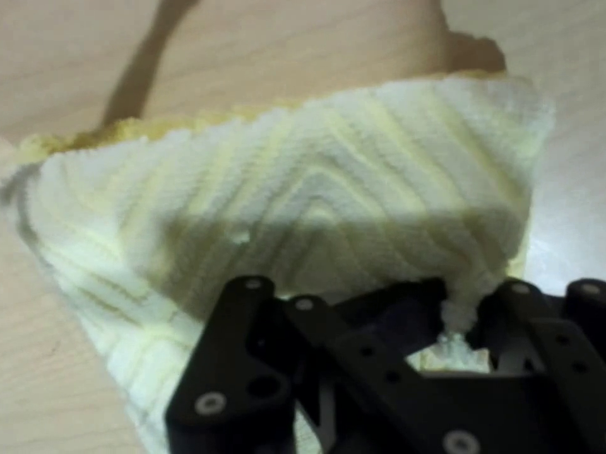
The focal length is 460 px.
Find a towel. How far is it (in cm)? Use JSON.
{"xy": [348, 193], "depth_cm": 13.2}
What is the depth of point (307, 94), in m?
0.157
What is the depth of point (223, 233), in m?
0.134
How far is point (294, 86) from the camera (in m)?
0.156
